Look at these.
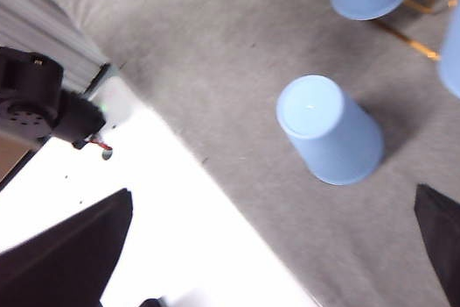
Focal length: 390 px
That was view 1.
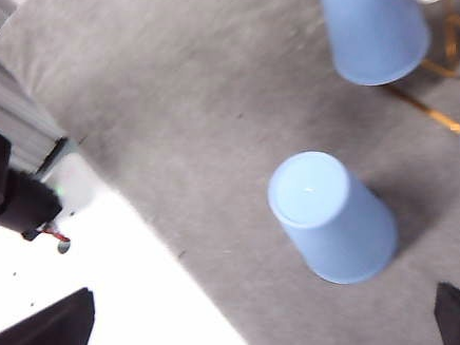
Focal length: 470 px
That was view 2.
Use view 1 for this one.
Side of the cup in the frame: right.
